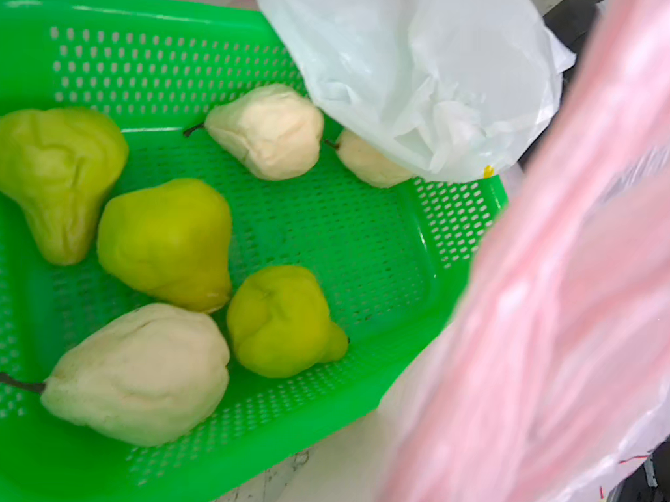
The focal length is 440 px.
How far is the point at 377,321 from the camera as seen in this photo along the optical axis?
1.303ft

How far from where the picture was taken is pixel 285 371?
30.6cm

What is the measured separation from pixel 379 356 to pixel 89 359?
6.73 inches

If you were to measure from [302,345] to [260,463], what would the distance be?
0.240ft

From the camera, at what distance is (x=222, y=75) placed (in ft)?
1.130

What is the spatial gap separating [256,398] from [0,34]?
0.241 metres

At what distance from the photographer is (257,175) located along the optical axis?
0.367m

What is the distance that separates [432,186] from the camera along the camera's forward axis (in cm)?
43.0

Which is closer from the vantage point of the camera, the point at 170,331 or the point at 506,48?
the point at 170,331

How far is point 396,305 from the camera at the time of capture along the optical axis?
41.0 centimetres

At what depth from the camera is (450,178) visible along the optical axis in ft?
1.134

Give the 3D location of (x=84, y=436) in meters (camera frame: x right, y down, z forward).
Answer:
(-0.126, 0.089, 0.277)

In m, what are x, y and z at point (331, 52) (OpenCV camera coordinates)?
(-0.001, -0.139, 0.323)

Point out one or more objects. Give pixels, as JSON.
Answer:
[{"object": "bunched handle", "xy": [624, 226]}]

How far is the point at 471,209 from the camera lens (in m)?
0.400

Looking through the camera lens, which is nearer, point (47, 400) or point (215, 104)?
point (47, 400)

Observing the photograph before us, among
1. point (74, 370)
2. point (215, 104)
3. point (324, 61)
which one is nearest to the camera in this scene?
point (74, 370)

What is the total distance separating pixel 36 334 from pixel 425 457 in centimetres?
28.2
